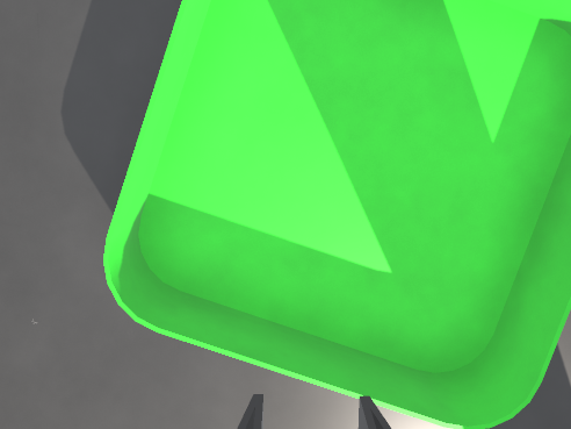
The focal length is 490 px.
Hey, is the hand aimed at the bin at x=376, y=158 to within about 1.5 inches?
Nope
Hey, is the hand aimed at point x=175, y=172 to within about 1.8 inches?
Nope
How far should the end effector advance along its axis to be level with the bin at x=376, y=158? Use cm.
22.1 centimetres forward.
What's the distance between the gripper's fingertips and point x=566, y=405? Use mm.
It measures 335 millimetres.
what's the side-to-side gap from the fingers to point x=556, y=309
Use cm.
Maybe 16.5 centimetres right.
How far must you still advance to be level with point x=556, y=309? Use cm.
Roughly 16.5 centimetres ahead of the tips.
